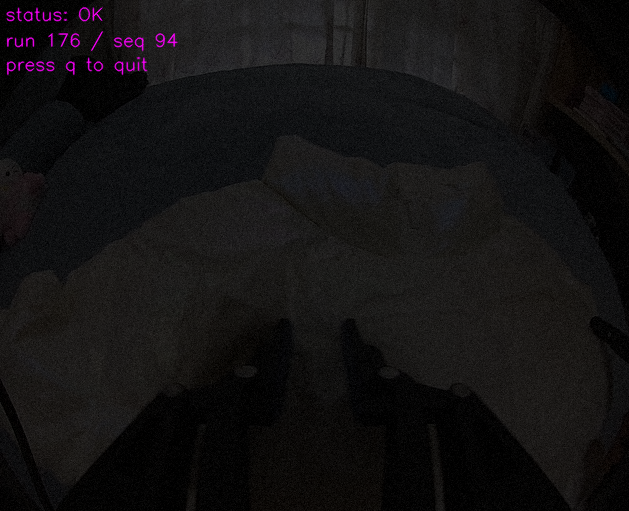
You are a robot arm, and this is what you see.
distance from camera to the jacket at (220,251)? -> Estimated at 14.5cm.
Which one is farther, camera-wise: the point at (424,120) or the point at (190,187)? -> I'd go with the point at (424,120).
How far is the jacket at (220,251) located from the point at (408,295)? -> Around 11.9cm.
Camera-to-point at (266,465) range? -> Roughly 8.2cm from the viewpoint.
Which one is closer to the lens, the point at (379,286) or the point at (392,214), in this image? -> The point at (379,286) sits closer.
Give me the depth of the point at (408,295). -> Roughly 14.0cm.
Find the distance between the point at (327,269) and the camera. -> Maybe 14.5cm.
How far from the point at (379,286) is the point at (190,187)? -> Around 21.6cm, point to point.
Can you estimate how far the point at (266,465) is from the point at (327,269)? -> Roughly 11.3cm in a straight line.
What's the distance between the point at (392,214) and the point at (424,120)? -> I'd say 37.8cm.
